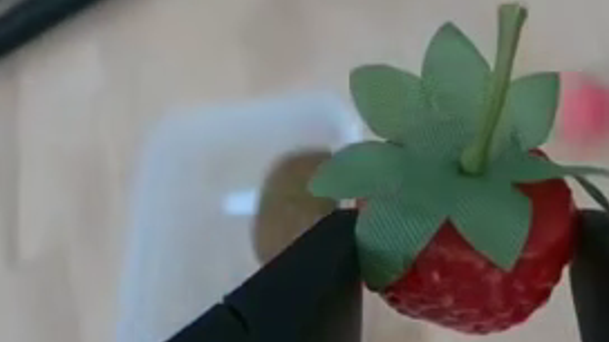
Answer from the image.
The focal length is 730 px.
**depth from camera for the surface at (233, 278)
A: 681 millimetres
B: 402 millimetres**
B

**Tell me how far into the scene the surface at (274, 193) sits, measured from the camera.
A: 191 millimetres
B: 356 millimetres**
B

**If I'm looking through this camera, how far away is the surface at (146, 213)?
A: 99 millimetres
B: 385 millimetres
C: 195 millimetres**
B

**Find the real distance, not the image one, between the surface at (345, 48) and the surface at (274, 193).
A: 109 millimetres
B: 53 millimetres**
A

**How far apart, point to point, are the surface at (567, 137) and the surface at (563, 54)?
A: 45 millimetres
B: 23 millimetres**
A

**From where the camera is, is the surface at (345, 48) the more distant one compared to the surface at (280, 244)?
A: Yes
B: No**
A

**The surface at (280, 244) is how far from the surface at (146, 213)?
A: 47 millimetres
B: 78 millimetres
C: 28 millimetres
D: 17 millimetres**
B

